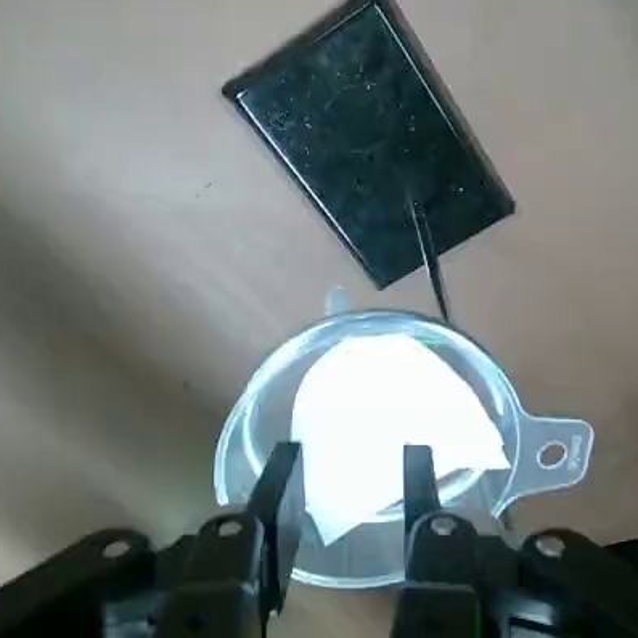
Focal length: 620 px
Am I to the right of the black base plate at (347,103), meaning I should slide left?
[A] Yes
[B] No
[A]
Gripper vs the paper at (380,392) in the camera picture: move up or move down to point straight at it?
[A] up
[B] down
[A]
Tell me the sideways offset of the paper at (380,392) relative to the end effector. In cm, please.
right 0.6 centimeters
